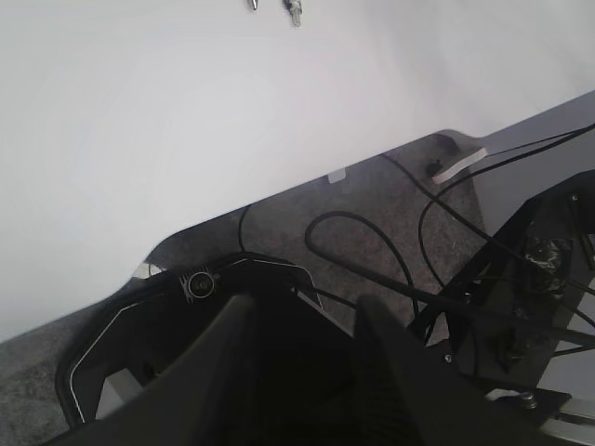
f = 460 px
The spot at pixel <535, 299> further away than the spot at pixel <397, 329>? (Y/N)
Answer: Y
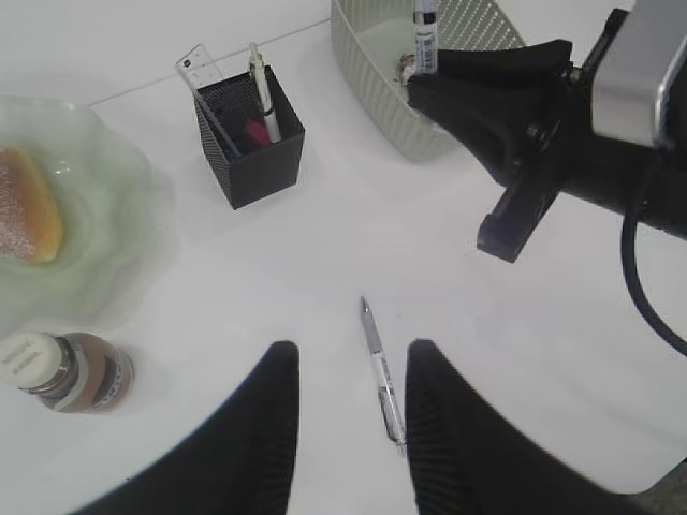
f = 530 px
The spot at pixel <59, 398> further away than the spot at pixel <476, 226>? (Y/N)
Answer: N
